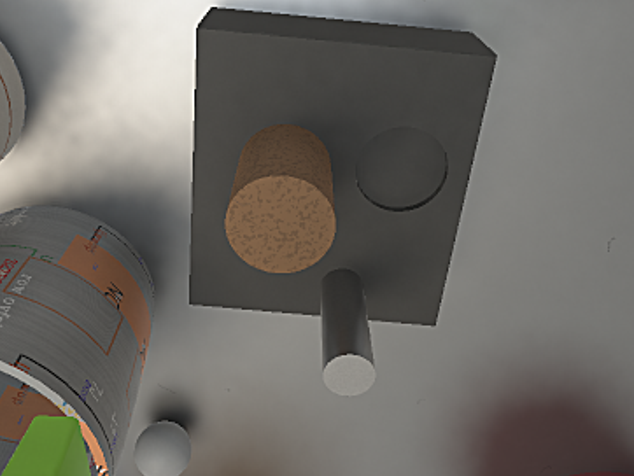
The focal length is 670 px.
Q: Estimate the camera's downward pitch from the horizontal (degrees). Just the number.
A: 61
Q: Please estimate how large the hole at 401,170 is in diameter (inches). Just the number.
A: 1
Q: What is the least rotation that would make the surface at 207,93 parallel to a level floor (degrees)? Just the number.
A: 0
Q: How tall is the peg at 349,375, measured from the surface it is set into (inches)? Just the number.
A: 2
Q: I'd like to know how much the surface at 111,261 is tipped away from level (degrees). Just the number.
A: 85
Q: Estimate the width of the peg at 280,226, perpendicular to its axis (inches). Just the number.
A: 1
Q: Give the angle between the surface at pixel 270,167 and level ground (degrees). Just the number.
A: 90
